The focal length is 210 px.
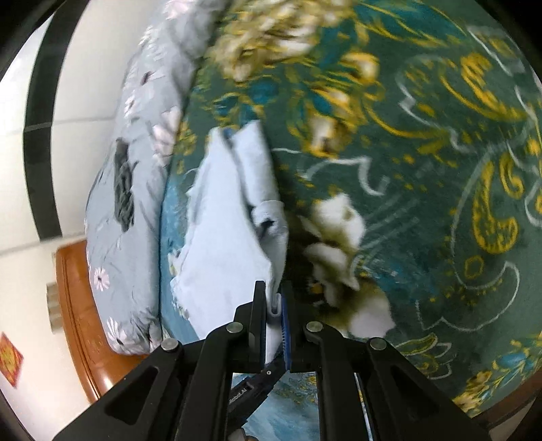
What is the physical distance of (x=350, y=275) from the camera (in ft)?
0.536

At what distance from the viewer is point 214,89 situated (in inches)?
9.25

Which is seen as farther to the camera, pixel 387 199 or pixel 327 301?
pixel 327 301

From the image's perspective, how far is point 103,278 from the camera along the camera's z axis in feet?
2.744

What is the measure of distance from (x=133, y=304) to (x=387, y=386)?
0.907 m

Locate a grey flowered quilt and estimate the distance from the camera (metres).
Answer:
(136, 183), 0.437 metres

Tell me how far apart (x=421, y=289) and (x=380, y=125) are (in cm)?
12.5

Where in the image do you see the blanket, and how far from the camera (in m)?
[423, 170], 0.109 m

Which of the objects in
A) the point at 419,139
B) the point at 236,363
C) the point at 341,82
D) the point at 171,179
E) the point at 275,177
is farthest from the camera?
the point at 171,179

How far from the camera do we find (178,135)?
0.329m

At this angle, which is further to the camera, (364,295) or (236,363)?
(364,295)

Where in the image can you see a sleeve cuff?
(271, 217)

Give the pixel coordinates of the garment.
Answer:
(227, 244)

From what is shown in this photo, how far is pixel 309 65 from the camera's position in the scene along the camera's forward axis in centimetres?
14.4

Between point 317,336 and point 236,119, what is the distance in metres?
0.232

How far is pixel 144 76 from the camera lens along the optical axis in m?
0.309

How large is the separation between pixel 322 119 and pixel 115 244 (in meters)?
1.159

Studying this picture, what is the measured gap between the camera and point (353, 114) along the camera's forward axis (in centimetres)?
13.3

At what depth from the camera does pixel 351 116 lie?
5.29 inches

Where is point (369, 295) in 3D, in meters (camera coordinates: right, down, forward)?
(0.082, 0.053, 0.153)

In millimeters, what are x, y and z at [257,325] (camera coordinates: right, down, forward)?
(-5, 39, 82)
